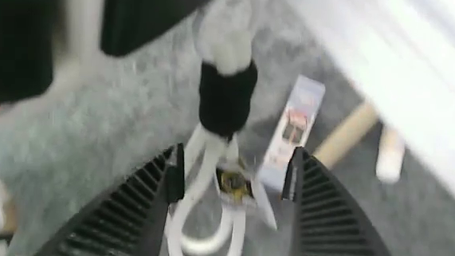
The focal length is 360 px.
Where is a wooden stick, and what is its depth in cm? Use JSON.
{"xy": [348, 133], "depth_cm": 19.0}
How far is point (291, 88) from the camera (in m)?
0.201
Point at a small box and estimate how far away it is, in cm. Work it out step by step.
Position in the image: (292, 122)
Endpoints: (269, 186), (313, 80)
Span in pixels = √((313 − 269)² + (186 − 80)²) = 115 px
True span ≈ 6.3 cm
Depth = focal length × true span / span in pixels = 360 × 6.3 / 115 = 19.7 cm
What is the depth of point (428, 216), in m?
0.176
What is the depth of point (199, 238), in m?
0.177
